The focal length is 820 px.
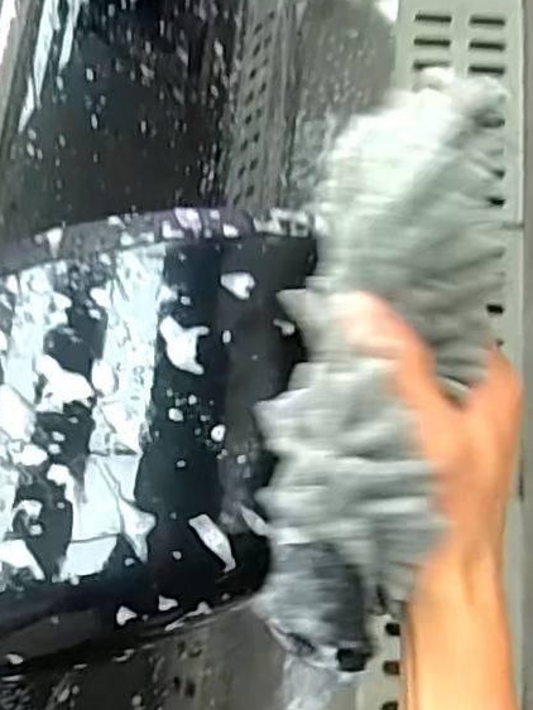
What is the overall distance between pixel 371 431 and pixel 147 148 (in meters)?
0.34

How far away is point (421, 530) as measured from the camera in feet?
0.84

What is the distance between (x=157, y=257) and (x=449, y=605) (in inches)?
6.41

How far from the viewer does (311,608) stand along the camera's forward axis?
26.0 cm

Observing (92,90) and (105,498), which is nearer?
(105,498)

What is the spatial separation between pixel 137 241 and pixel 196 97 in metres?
0.33

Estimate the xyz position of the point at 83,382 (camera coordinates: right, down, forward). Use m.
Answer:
(-0.061, 0.010, 0.282)

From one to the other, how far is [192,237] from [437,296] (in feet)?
0.29

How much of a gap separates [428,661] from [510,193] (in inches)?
52.47

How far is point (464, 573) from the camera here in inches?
11.40

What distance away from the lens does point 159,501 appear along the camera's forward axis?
0.903 feet

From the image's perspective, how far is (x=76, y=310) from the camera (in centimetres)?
28.8

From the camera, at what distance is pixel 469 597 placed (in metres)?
0.29

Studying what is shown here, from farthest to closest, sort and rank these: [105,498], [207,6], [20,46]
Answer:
[207,6]
[20,46]
[105,498]

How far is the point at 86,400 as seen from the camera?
28.1 cm

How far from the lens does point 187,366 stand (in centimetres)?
28.2

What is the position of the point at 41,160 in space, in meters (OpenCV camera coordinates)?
(-0.129, -0.111, 0.490)

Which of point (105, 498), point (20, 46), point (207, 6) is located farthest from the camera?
point (207, 6)

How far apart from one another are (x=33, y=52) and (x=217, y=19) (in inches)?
7.27

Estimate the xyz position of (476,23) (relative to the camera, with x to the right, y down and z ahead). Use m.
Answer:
(0.426, -0.667, 1.658)

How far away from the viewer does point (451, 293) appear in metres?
0.28

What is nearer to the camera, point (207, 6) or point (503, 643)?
point (503, 643)

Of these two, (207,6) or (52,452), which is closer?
(52,452)
